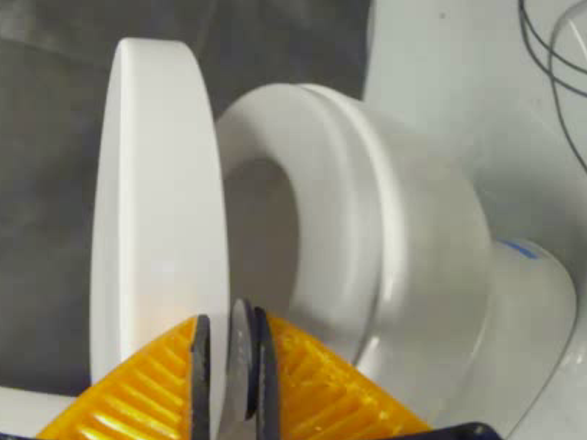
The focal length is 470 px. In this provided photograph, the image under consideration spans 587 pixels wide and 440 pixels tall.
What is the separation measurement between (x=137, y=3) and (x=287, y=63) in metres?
0.304

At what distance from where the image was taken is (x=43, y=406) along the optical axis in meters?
0.437

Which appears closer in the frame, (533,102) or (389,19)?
(533,102)

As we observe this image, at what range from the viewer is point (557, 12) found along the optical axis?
493 millimetres

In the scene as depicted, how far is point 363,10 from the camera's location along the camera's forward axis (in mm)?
898

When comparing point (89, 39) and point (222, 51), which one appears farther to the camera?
point (222, 51)

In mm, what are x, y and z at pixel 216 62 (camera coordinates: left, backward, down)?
(131, -764, -311)

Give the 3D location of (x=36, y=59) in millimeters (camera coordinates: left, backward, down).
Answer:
(393, -605, -272)

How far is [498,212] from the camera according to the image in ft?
1.850

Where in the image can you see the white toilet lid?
(160,180)

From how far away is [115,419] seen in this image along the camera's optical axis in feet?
0.309

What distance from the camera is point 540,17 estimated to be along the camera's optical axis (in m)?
0.519

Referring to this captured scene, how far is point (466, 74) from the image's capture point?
0.641m

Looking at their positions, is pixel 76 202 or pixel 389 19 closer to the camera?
pixel 76 202

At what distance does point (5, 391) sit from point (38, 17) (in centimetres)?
62.6

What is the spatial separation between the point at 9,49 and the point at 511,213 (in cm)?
76.0

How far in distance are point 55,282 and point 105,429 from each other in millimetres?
645

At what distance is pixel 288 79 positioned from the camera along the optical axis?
32.81 inches
